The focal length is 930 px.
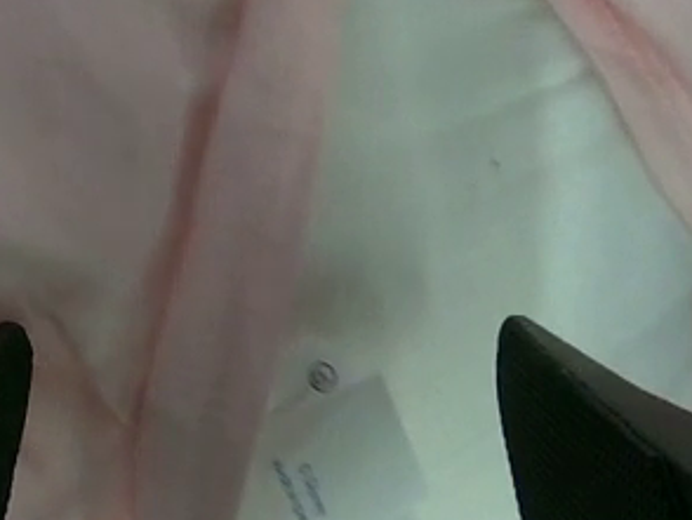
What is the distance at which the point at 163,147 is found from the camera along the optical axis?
15.2 cm

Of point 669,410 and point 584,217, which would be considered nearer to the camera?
point 669,410

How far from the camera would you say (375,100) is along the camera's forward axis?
155 mm

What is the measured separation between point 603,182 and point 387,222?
0.157 feet

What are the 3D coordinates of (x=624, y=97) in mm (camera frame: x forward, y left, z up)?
(174, -51, 30)

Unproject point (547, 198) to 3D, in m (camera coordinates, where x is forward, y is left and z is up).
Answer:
(0.175, -0.037, 0.011)

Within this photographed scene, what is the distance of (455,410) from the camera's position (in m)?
0.18

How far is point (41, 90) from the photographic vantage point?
14.6 cm

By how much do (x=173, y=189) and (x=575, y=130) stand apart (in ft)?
0.24

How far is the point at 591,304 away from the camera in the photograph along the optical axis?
0.19 meters

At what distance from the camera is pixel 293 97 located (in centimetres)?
14.8

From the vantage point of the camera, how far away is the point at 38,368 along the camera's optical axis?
0.533 ft

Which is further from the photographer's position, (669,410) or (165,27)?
(165,27)

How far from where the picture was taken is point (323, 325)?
0.535ft

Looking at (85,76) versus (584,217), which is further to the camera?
(584,217)

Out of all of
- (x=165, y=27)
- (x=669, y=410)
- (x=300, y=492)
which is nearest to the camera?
(x=669, y=410)

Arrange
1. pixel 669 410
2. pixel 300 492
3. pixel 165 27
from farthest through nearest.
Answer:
pixel 300 492, pixel 165 27, pixel 669 410

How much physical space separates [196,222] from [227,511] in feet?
0.17

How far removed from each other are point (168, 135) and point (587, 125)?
0.254 ft

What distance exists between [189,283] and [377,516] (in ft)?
0.20

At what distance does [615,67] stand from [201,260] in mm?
82

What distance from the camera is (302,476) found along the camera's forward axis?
0.556 ft

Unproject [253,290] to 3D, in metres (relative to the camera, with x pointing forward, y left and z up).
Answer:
(0.157, 0.016, -0.005)
